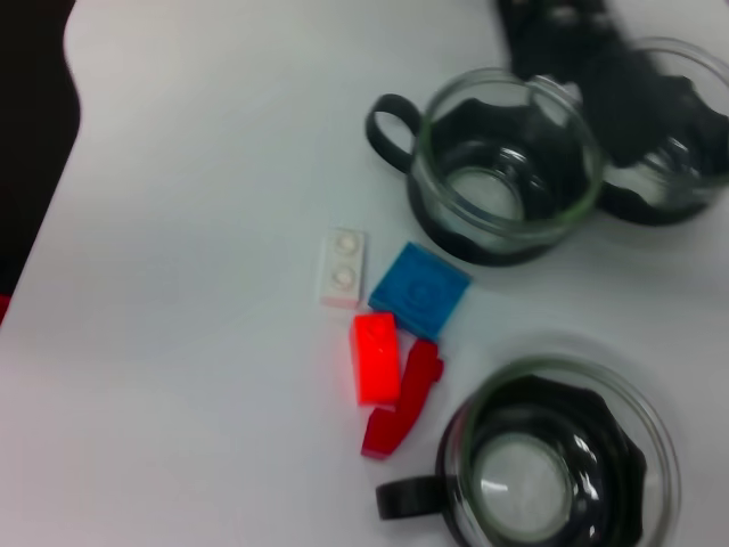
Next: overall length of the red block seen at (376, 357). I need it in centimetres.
3.6 centimetres

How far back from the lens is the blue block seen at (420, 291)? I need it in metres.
0.282 metres

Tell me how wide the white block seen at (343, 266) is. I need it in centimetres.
1.6 centimetres

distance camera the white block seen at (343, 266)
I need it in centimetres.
28.9 centimetres

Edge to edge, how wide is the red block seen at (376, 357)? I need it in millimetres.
17 millimetres

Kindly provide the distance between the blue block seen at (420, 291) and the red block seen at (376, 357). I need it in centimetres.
3.6 centimetres

